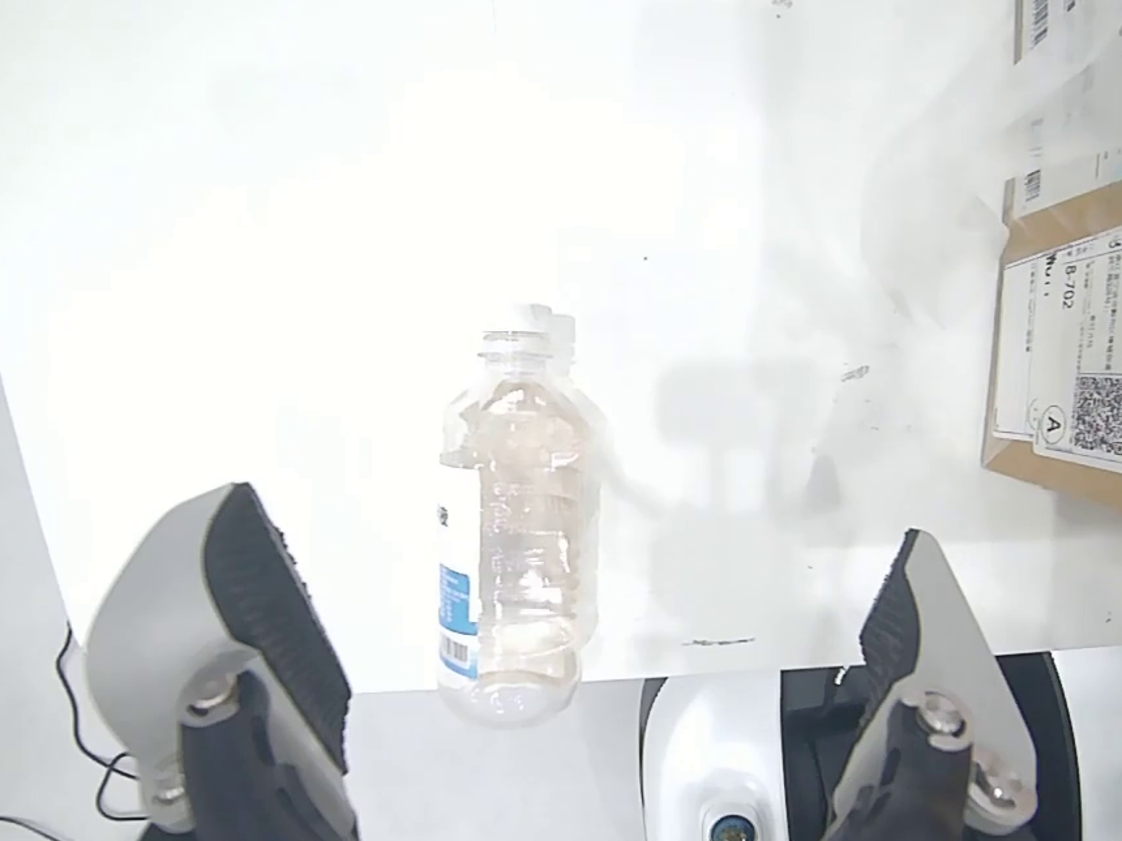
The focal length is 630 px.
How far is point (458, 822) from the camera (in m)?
1.068
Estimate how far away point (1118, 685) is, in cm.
60.8
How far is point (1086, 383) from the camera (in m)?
0.217
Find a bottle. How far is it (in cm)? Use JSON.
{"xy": [515, 477], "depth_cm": 26.9}
